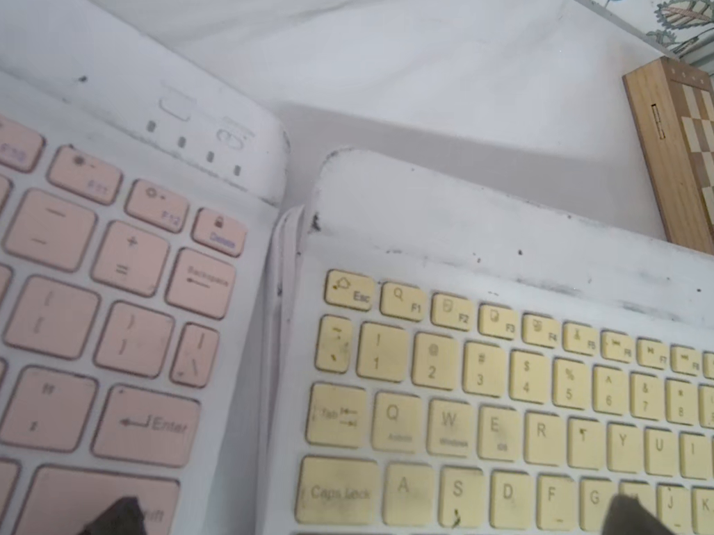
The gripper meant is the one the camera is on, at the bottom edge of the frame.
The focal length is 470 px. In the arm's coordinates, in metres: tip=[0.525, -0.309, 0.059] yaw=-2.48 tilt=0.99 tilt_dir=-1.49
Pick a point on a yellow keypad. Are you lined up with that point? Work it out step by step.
Yellow keypad: at (404, 298)
Going straight down, the gripper lands at: (315, 509)
Error right in the image ≈ 0.023 m
Error up in the image ≈ 0.051 m
Image right, in the arm's axes = (cos(yaw), sin(yaw)) = (cos(-2.48), sin(-2.48)) = (-0.789, -0.614)
Image up, in the arm's axes = (-sin(yaw), cos(yaw)) = (0.614, -0.789)
Move = error right × image right + error up × image up = 0.023 × (-0.789, -0.614) + 0.051 × (0.614, -0.789) = (0.013, -0.054) m
Goal = tip + move = (0.525, -0.309) + (0.013, -0.054) = (0.538, -0.363) m
Distance to move = √(0.013² + (-0.054)²) = 0.056 m
Lined up (within 0.02 m)? 0.056 ≥ 0.02, so no
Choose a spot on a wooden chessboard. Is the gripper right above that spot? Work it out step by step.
Wooden chessboard: at (677, 116)
Going straight down, the gripper lands at: (315, 509)
Error right in the image ≈ 0.292 m
Error up in the image ≈ 0.217 m
Image right, in the arm's axes = (cos(yaw), sin(yaw)) = (cos(-2.48), sin(-2.48)) = (-0.789, -0.614)
Image up, in the arm's axes = (-sin(yaw), cos(yaw)) = (0.614, -0.789)
Move = error right × image right + error up × image up = 0.292 × (-0.789, -0.614) + 0.217 × (0.614, -0.789) = (-0.097, -0.351) m
Goal = tip + move = (0.525, -0.309) + (-0.097, -0.351) = (0.428, -0.660) m
Distance to move = √((-0.097)² + (-0.351)²) = 0.364 m
Lined up (within 0.02 m)? 0.364 ≥ 0.02, so no
